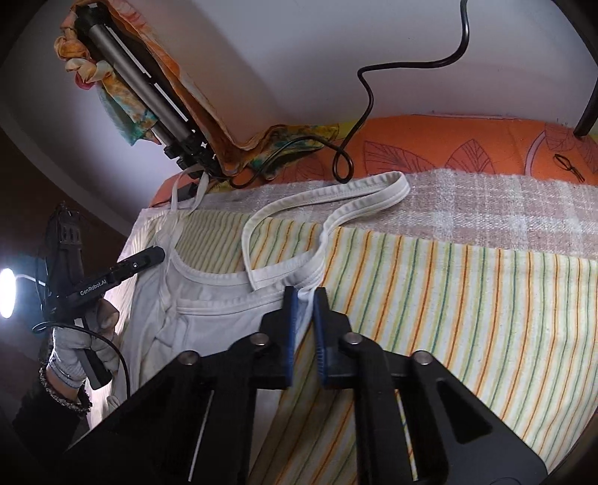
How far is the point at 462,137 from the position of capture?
0.122 metres

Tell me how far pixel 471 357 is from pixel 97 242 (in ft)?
5.661

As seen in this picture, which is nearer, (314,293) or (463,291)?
(463,291)

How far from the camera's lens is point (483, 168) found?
0.106 metres

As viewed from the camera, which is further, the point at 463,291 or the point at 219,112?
the point at 219,112

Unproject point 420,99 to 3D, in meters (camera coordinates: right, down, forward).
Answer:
(0.108, -0.128, 0.157)

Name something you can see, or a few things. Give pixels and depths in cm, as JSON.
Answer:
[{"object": "orange bed sheet", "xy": [448, 146], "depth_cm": 12.6}, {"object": "checked towel", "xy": [486, 197], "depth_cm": 9.7}, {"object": "strap", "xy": [324, 194], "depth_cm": 15.6}]

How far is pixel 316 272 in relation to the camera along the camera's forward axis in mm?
132

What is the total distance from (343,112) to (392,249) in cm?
16.0

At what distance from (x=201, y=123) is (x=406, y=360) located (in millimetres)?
260

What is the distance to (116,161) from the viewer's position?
1.553ft

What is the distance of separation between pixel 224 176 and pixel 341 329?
232 millimetres

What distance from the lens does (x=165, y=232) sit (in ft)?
0.884

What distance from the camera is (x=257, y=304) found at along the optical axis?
142mm

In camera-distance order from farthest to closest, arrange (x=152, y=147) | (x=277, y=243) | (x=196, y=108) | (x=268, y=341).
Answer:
(x=152, y=147)
(x=196, y=108)
(x=277, y=243)
(x=268, y=341)

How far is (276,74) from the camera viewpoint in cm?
18.6

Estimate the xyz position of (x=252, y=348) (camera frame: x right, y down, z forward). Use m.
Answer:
(-0.016, 0.036, 0.074)

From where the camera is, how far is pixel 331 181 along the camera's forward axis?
0.165 meters
